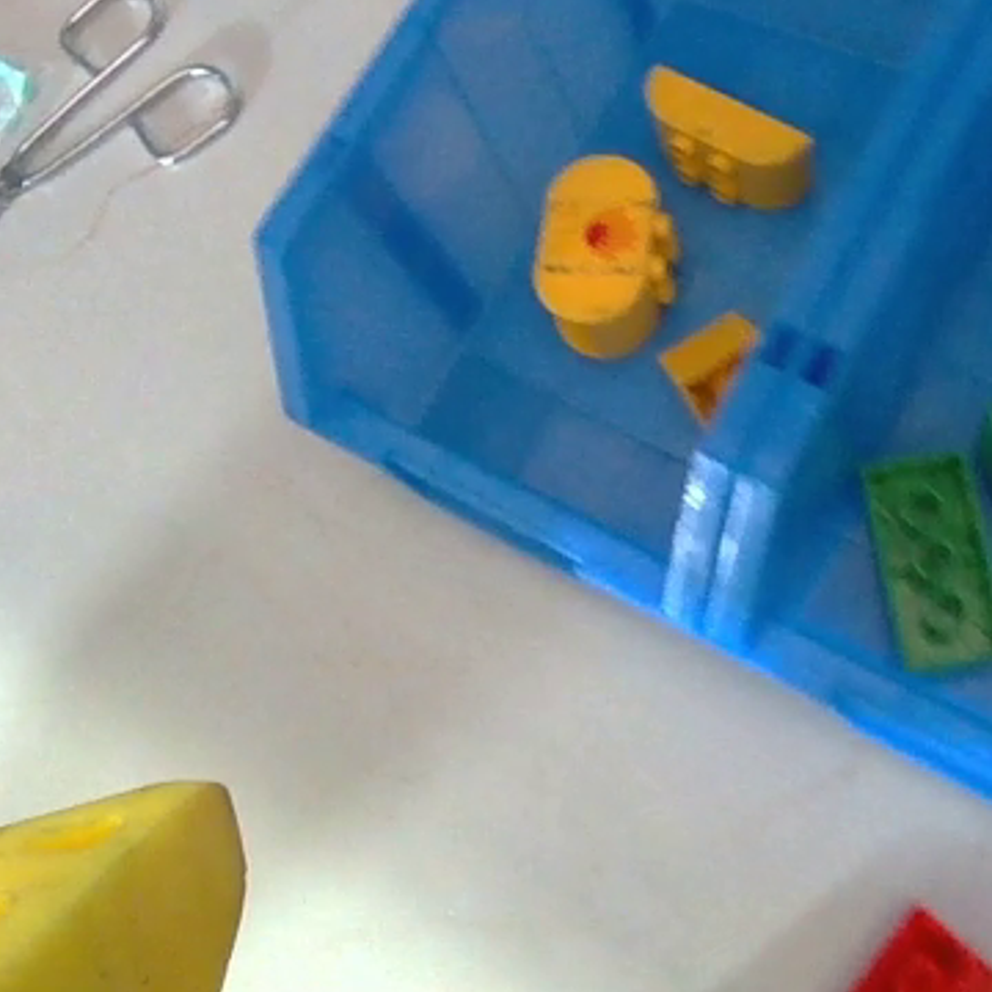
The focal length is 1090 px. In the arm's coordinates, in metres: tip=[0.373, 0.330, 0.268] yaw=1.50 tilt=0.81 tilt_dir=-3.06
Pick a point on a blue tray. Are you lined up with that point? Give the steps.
Blue tray: at (458, 411)
Going straight down, the gripper lands at: (789, 833)
Error right in the image ≈ -0.113 m
Error up in the image ≈ 0.142 m
Image right, in the arm's axes = (cos(yaw), sin(yaw)) = (cos(1.50), sin(1.50)) = (0.071, 0.997)
Image up, in the arm's axes = (-sin(yaw), cos(yaw)) = (-0.997, 0.071)
Move = error right · image right + error up · image up = -0.113 · (0.071, 0.997) + 0.142 · (-0.997, 0.071) = (-0.150, -0.103) m
Target = tip + move = (0.373, 0.330) + (-0.150, -0.103) = (0.223, 0.227) m
Distance to move = √((-0.150)² + (-0.103)²) = 0.182 m
Lined up (within 0.02 m)? 0.182 ≥ 0.02, so no
